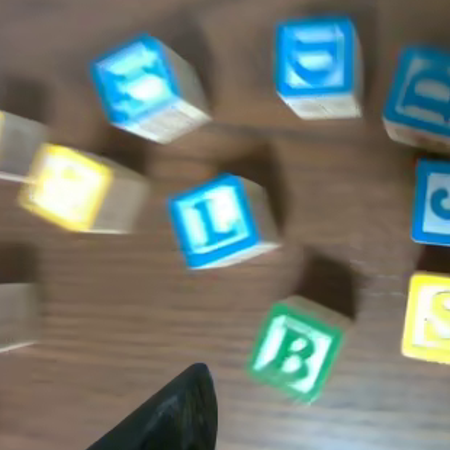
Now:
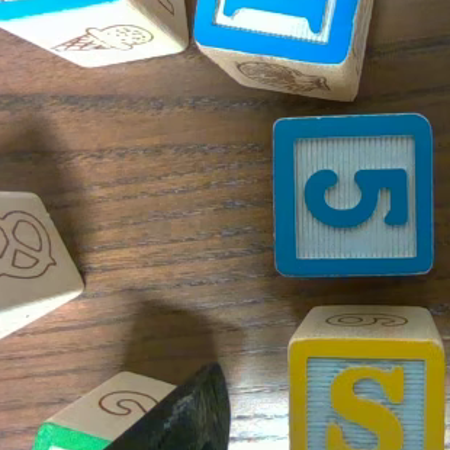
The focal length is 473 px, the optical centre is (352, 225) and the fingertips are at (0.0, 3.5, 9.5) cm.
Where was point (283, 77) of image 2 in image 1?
[420, 139]
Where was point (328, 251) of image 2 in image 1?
[439, 230]
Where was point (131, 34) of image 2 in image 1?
[340, 107]
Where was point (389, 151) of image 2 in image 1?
out of view
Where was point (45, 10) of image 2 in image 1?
[312, 96]
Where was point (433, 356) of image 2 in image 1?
out of view
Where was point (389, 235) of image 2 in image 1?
out of view
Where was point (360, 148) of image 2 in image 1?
out of view
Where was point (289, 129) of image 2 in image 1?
[426, 167]
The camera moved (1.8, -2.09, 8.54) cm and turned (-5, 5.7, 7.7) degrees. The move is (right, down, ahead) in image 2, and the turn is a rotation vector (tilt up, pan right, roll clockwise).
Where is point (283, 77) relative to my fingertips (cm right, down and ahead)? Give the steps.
In image 1: (420, 139)
Lens distortion: small
Corrected for the turn = (420, 139) rotated by (5, -5.7, -7.7) degrees = (358, 91)
Disparity in x = 358 - 283 = 75 px
Pixels from centre = 358 - 352 = 6 px
Depth = (focal length * move right - pixels from centre * move ahead) / disparity = (473 * 1.8 - 6 * 8.54) / 75 = (851.4 - 51.24) / 75 = 800.16 / 75 = 10.7 cm
Right of the camera = (x - centre x) * depth / focal length = (283 - 352) * 10.7 / 473 = -1.6 cm
Down from the camera = (y - centre y) * depth / focal length = (77 - 225) * 10.7 / 473 = -3.3 cm
Offset = (right, down, depth) - fingertips = (-1.6, -3.3, 10.7) - (0.0, 3.5, 9.5) = (-1.6, -6.8, 1.2) cm
Between the fingers? no
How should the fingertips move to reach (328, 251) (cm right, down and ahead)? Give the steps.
In image 1: (439, 230)
Lens distortion: small
Corrected for the turn = (439, 230) rotated by (5, -5.7, -7.7) degrees = (389, 180)
Disparity in y = 180 - 251 = -71 px
Pixels from centre = 180 - 225 = -45 px
Depth = (focal length * move down - pixels from centre * move ahead) / disparity = (473 * (-2.09) - (-45) * 8.54) / (-71) = (-988.57 - (-384.3)) / (-71) = -604.27 / (-71) = 8.5 cm
Right of the camera = (x - centre x) * depth / focal length = (328 - 352) * 8.5 / 473 = -0.4 cm
Down from the camera = (y - centre y) * depth / focal length = (251 - 225) * 8.5 / 473 = 0.5 cm
Offset = (right, down, depth) - fingertips = (-0.4, 0.5, 8.5) - (0.0, 3.5, 9.5) = (-0.4, -3.0, -1.0) cm
Between the fingers? no
